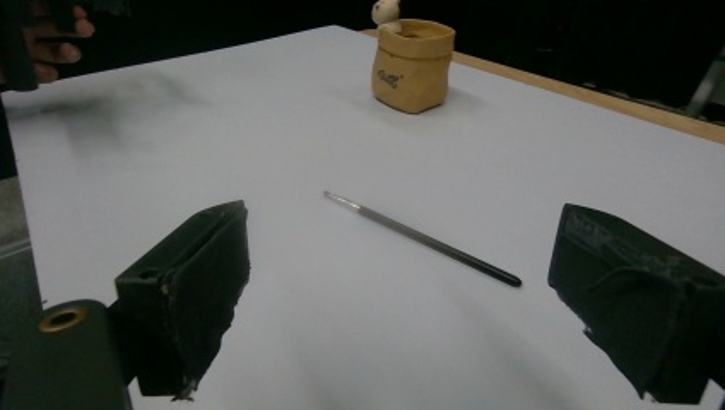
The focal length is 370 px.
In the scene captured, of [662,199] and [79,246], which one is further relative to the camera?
[662,199]

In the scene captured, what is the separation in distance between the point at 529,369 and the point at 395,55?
29.7 cm

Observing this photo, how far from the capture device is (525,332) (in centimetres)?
19.1

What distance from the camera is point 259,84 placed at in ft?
1.51

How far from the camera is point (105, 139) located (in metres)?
0.36

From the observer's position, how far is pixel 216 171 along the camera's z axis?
12.24 inches

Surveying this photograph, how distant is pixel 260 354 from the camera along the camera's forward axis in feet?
0.60

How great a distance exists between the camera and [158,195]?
0.935 ft

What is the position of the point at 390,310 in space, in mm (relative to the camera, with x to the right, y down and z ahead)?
(16, 57, 202)

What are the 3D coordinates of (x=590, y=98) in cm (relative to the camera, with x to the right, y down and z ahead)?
(29.4, -13.7, 47.4)

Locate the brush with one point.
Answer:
[423,240]

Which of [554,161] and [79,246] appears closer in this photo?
[79,246]

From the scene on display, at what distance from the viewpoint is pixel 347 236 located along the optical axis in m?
0.25

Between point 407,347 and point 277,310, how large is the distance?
0.07m

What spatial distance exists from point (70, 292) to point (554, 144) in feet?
1.26

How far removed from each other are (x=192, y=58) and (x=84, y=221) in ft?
1.18

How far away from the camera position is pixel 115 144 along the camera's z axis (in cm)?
34.9

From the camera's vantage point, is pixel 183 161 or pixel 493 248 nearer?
pixel 493 248

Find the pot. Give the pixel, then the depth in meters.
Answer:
(411, 65), 0.362 meters
